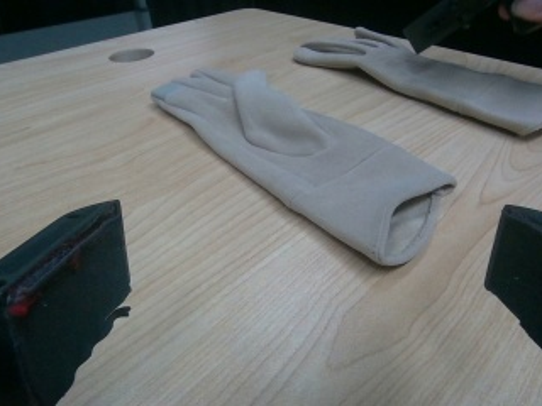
> Is it the spot at (94, 114) or the spot at (136, 312) that's farther from the camera?
the spot at (94, 114)
> Distance of the spot at (348, 73) from the lens (cm)? A rough figure will do.
35 centimetres
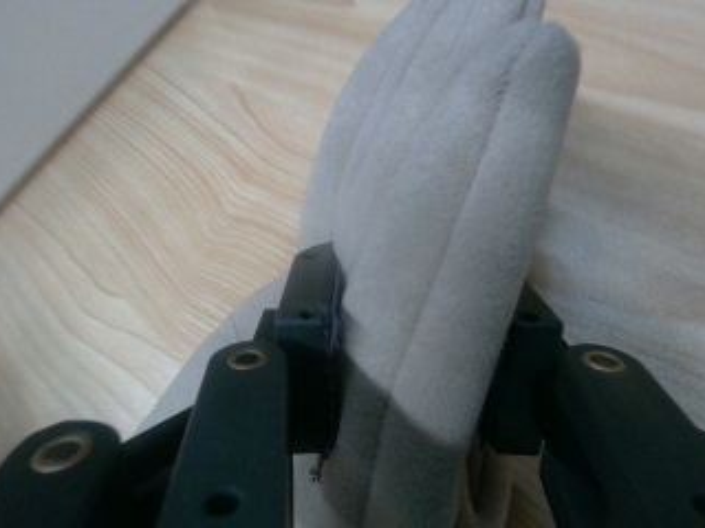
> Is it the spot at (382, 238) or the spot at (313, 225) that's farther from the camera?
the spot at (313, 225)
> Distance of the spot at (58, 71) from the lens (cm)? A rough figure will do.
22 centimetres
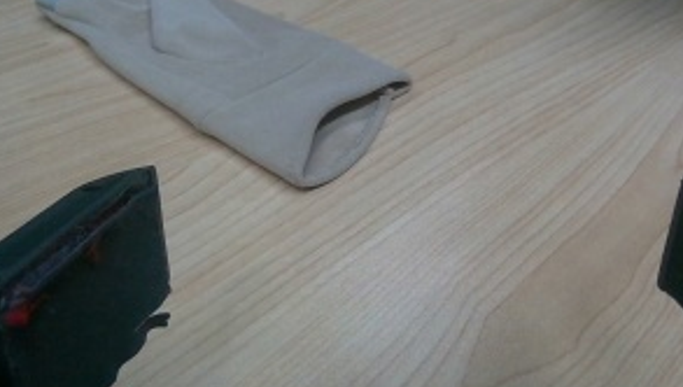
> Is it the spot at (353, 229) or the spot at (131, 369) that's farther from the camera?
the spot at (353, 229)
> Distance of the spot at (178, 339) from the lens (cm)? A rough figure will do.
14 centimetres
